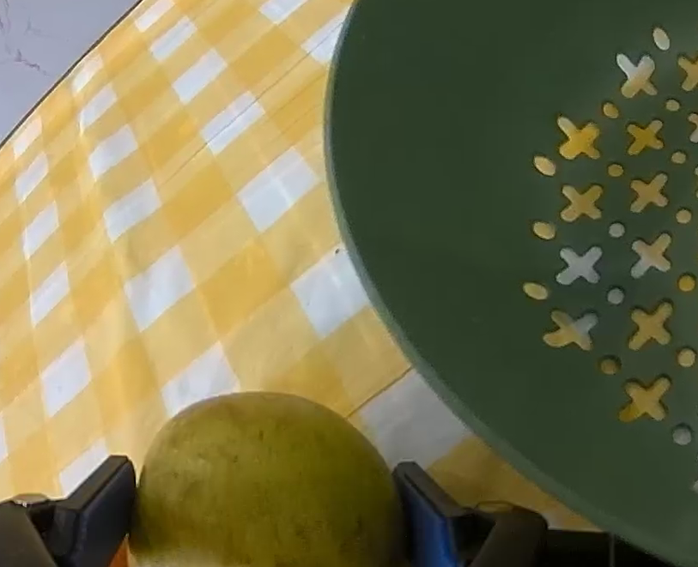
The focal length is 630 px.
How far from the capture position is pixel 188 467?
114 millimetres

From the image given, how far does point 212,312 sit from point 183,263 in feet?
0.116

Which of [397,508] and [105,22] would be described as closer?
[397,508]

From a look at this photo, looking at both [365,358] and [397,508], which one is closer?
[397,508]

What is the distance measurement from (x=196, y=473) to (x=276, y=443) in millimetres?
16

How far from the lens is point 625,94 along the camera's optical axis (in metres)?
0.201

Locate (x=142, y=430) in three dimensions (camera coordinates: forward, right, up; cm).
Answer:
(24.4, -8.2, -5.9)

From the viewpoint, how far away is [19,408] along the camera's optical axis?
0.964 ft

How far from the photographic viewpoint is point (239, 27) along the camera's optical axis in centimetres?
34.8

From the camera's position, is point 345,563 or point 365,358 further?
point 365,358

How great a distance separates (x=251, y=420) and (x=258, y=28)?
277 millimetres

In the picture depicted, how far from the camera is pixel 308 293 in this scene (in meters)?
0.235

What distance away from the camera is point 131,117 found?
361mm

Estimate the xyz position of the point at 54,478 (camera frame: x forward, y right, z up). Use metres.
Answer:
(0.258, -0.130, -0.087)

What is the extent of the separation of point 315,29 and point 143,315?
6.50 inches

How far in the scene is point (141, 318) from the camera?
0.903ft

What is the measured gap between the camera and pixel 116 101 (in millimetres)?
382
